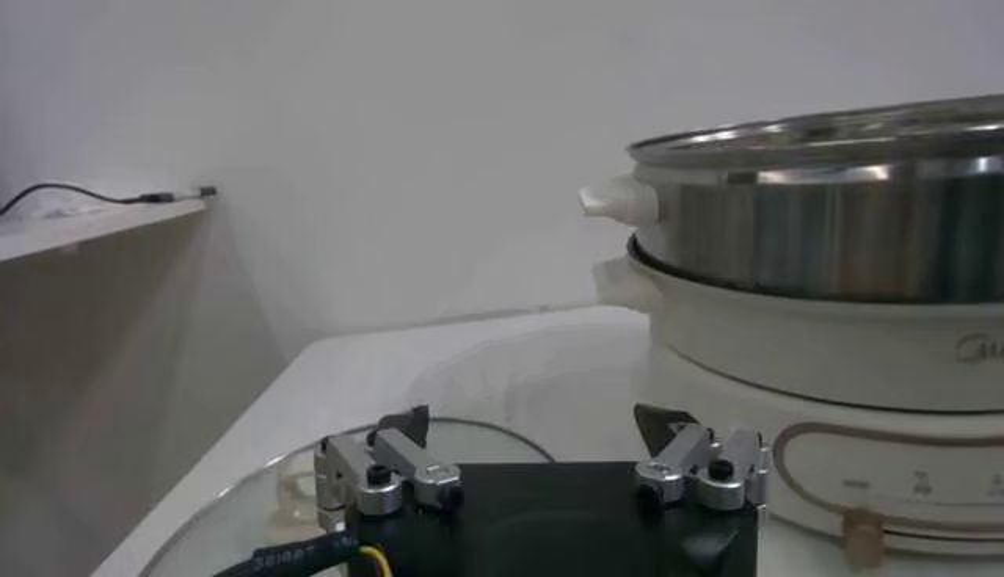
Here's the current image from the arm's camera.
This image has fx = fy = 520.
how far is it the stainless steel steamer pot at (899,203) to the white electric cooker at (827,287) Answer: Between the stainless steel steamer pot at (899,203) and the white electric cooker at (827,287), the distance is 46mm.
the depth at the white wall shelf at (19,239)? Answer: Relative to the camera, the white wall shelf at (19,239) sits at a depth of 429mm.
